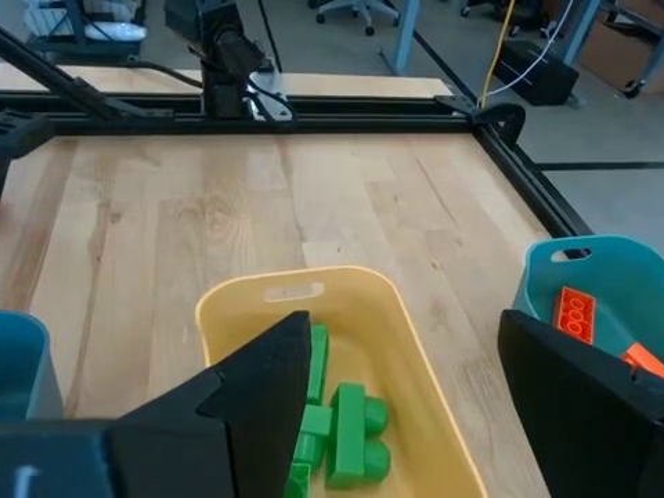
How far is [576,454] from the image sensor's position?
0.071 m

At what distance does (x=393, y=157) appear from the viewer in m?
0.595

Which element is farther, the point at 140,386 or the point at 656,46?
the point at 656,46

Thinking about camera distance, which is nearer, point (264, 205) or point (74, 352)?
point (74, 352)

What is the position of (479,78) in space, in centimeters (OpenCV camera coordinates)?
(98.7, -114.0, 291.1)

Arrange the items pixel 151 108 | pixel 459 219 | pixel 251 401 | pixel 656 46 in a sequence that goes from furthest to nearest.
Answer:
pixel 656 46 > pixel 151 108 > pixel 459 219 > pixel 251 401

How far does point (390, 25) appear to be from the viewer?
3.377 meters

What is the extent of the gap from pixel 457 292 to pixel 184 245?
0.891 ft

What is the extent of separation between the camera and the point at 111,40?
2.350 meters

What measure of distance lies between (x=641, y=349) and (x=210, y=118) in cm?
53.7

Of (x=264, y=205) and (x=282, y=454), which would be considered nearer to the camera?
(x=282, y=454)

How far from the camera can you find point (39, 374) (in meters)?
0.257

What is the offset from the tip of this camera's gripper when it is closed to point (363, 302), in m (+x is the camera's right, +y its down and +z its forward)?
(0.007, 0.023, 0.241)

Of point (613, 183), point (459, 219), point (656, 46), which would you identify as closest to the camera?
point (459, 219)

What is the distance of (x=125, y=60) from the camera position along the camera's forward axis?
94.19 inches

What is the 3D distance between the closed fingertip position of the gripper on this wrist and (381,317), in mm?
237

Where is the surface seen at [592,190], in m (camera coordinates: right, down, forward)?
(1.298, -0.292, 2.125)

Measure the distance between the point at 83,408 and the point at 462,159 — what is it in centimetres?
51.7

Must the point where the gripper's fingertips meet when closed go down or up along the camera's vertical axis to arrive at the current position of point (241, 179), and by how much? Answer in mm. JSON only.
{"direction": "up", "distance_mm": 100}

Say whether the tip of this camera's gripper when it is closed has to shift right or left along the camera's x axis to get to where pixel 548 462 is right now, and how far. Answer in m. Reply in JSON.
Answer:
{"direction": "right", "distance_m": 0.023}

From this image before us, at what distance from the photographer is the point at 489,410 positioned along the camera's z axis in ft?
1.160

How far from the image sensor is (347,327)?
36.9 cm

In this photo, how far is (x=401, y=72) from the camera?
2759mm

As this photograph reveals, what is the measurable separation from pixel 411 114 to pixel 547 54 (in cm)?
271.1

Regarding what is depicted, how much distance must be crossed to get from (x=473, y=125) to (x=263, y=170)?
328 millimetres

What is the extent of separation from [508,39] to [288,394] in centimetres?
384.6

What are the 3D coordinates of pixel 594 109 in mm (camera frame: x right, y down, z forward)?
(1719, -911, 2795)
